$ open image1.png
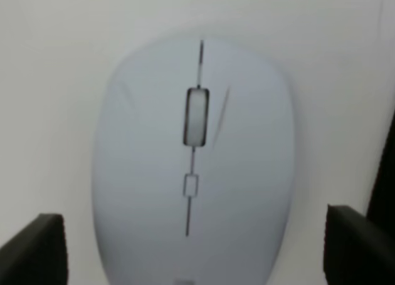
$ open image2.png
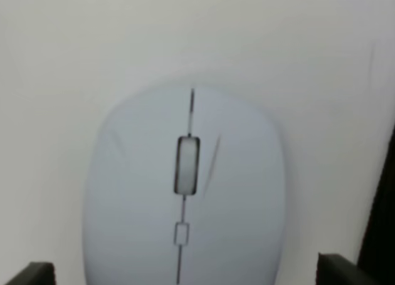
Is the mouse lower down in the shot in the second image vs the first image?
Yes

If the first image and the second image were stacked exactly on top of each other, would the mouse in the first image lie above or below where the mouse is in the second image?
Above

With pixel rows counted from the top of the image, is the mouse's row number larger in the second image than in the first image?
Yes

